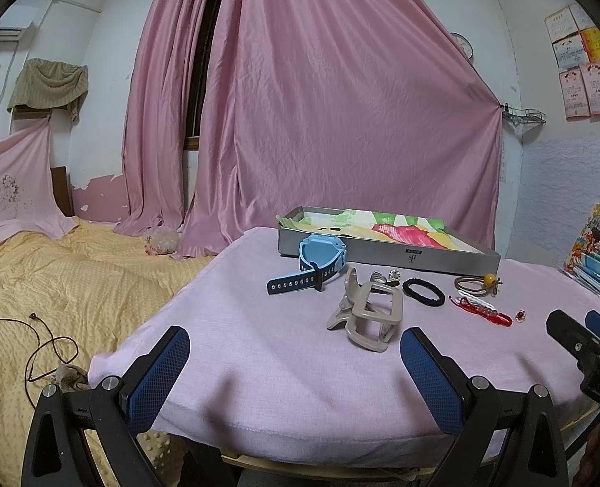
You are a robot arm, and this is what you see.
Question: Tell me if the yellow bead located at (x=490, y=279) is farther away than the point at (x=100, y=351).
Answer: No.

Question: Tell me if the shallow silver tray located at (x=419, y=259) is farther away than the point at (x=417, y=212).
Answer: No.

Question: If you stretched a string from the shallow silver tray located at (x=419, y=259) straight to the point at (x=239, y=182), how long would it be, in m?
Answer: 0.910 m.

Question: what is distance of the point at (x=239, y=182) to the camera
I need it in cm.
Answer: 106.7 cm.

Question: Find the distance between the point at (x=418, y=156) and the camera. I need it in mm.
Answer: 1071 mm.

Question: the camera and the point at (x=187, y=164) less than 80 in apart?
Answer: Yes.

